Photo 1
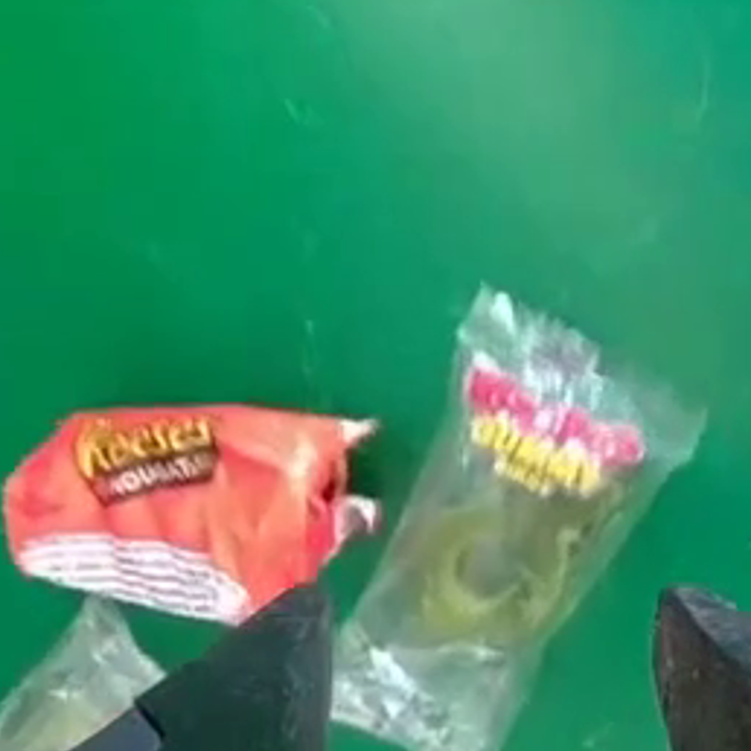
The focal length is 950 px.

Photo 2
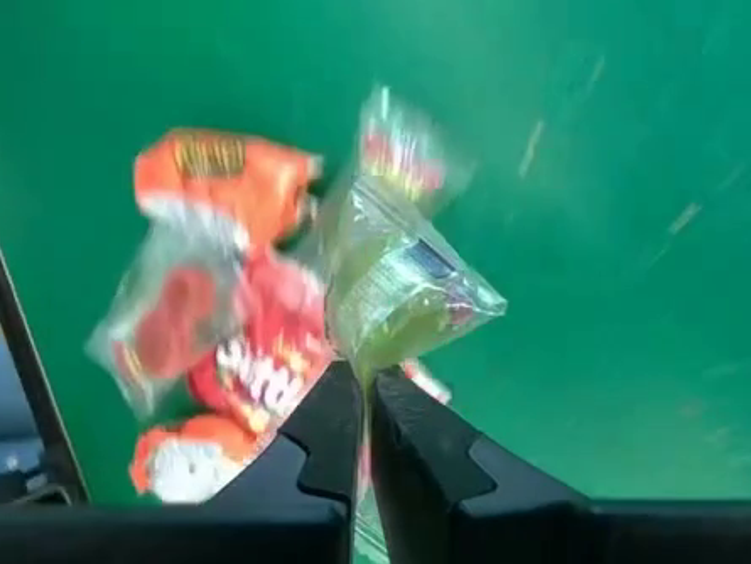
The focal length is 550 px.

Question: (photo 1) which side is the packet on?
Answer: right

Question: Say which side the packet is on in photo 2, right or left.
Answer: left

